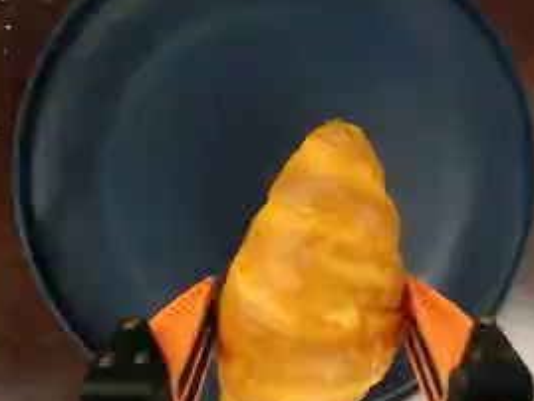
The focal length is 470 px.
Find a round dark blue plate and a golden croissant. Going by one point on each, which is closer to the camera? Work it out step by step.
Round dark blue plate: at (253, 26), depth ~ 22.9 cm
Golden croissant: at (310, 302), depth ~ 15.8 cm
Depths: 15.8 < 22.9
Answer: golden croissant
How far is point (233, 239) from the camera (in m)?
0.249
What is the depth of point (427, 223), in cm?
25.5
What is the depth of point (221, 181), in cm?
24.3
